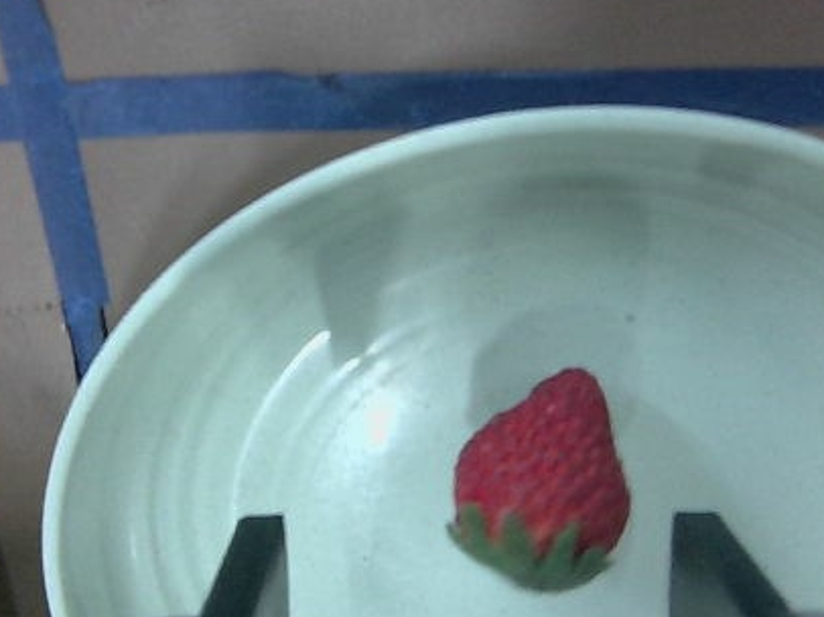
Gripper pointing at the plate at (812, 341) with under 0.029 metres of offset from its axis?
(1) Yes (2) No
2
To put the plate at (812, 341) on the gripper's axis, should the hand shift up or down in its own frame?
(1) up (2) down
1
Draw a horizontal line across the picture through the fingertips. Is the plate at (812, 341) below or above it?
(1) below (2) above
2
